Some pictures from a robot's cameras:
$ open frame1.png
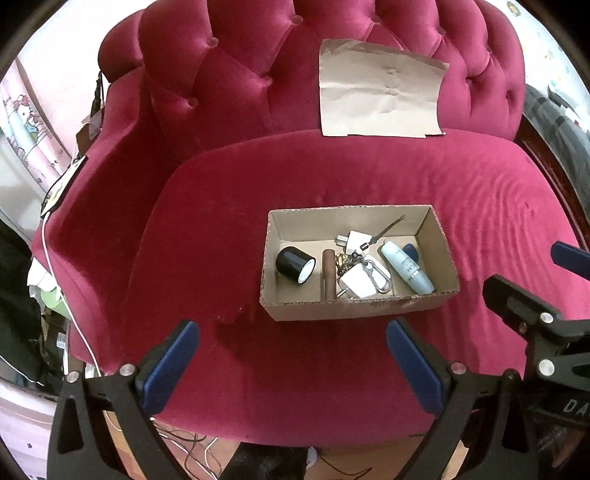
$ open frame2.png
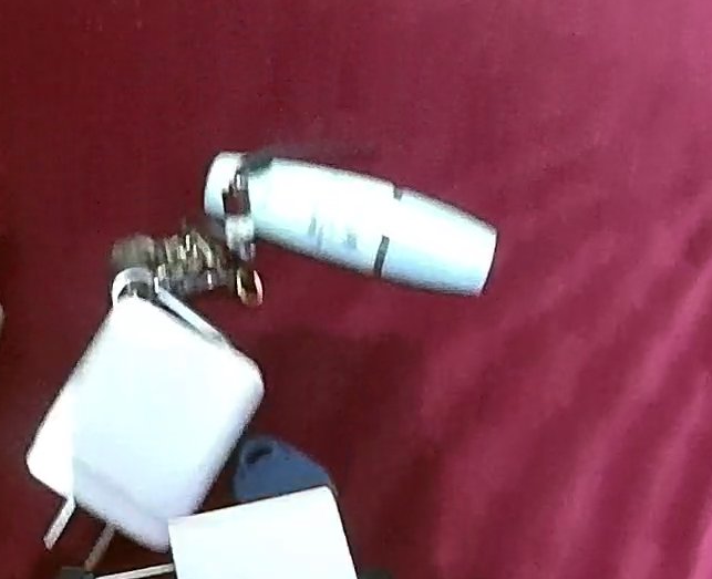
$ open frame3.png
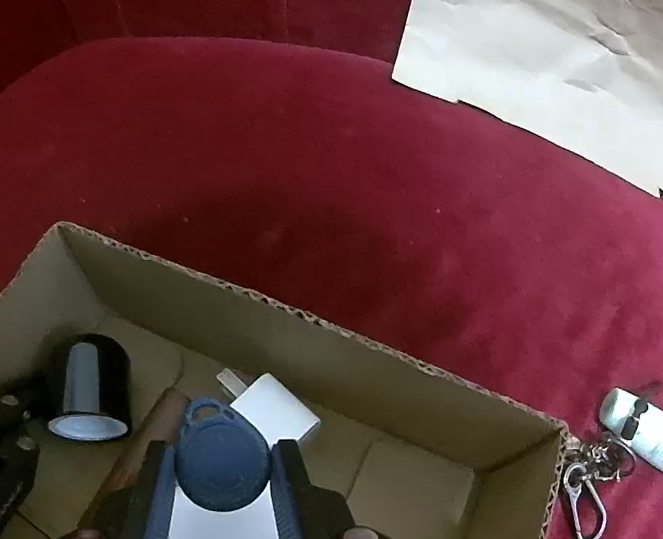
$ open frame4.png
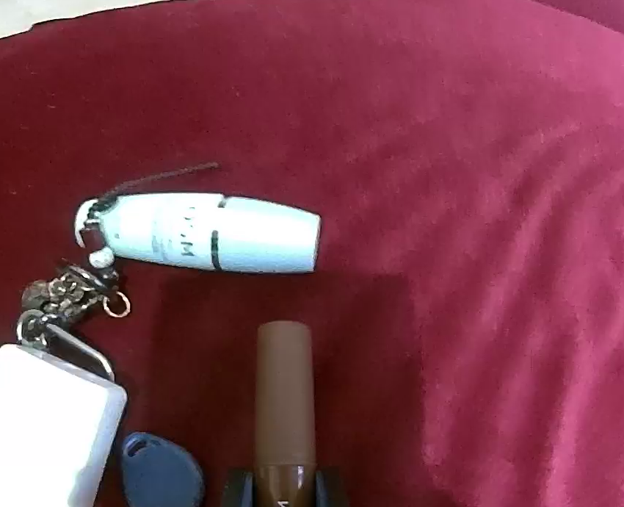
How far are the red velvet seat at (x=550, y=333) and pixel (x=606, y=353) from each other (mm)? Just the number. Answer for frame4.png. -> 30
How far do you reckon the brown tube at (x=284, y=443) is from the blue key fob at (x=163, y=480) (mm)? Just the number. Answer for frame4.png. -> 47
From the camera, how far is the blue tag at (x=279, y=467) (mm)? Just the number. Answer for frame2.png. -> 176
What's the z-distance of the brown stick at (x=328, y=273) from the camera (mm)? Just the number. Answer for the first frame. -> 283
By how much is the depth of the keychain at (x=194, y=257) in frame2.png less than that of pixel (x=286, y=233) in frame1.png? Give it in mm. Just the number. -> 114
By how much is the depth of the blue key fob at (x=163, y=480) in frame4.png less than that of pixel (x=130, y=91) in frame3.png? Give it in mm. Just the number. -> 215
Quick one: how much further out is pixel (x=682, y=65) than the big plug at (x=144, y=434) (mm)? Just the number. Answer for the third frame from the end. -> 156
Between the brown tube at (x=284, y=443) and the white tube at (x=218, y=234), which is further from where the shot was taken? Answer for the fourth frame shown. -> white tube
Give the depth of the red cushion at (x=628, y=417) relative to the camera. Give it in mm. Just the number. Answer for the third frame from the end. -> 204
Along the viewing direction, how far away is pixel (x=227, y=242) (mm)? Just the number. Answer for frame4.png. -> 143
